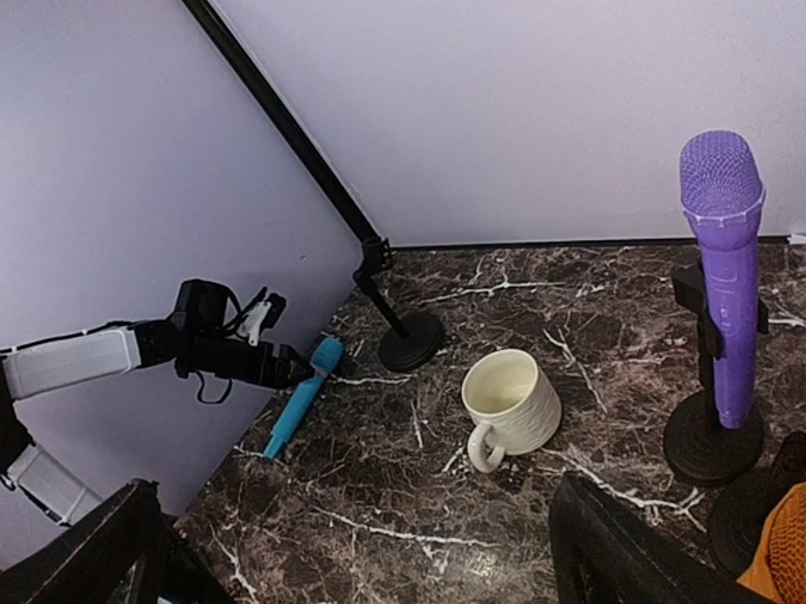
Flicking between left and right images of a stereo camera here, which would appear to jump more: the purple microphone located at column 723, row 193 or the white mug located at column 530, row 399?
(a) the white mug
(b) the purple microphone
b
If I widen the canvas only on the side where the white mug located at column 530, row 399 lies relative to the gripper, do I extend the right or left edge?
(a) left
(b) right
b
